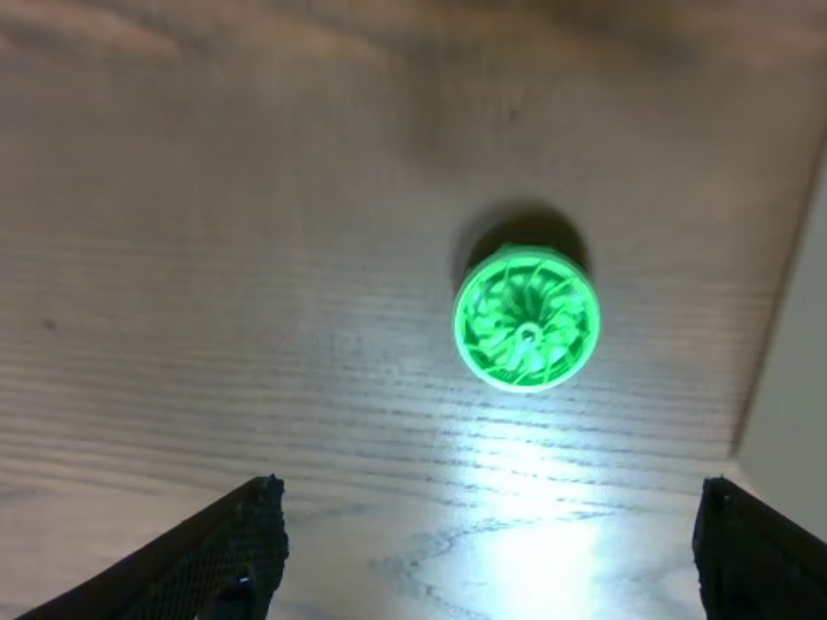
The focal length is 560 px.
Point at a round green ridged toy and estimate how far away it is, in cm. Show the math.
Pixel: (529, 303)
Endpoints: (453, 318), (598, 318)
Span in the image = 598 - 453 = 145 px
Physical span ≈ 5.0 cm
Distance from the camera = focal length * physical span / span in the image = 560 * 5.0 / 145 = 19.3 cm
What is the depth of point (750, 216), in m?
0.207
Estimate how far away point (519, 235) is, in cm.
21.1
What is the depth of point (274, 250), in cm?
21.4
